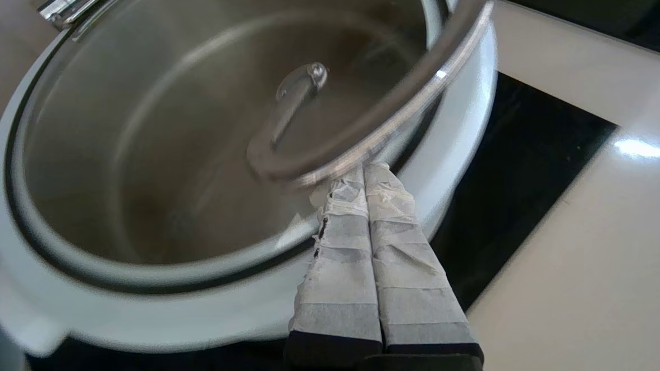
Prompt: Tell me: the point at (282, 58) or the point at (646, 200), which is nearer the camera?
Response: The point at (646, 200).

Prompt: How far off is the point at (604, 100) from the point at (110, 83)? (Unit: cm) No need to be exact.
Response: 45 centimeters.

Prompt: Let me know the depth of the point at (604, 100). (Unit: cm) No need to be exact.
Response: 33 centimeters.

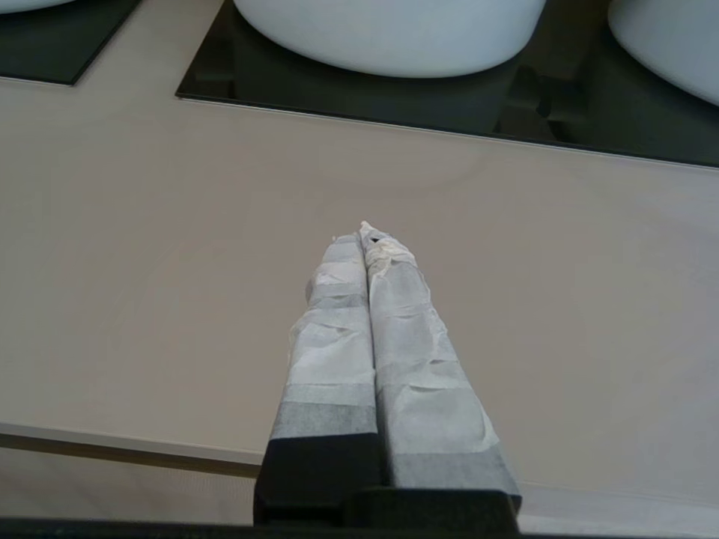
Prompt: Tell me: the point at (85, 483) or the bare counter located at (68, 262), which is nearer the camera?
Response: The point at (85, 483).

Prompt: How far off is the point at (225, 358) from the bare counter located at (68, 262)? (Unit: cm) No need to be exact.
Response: 11 centimeters.

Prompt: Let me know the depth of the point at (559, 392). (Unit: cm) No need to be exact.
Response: 26 centimeters.

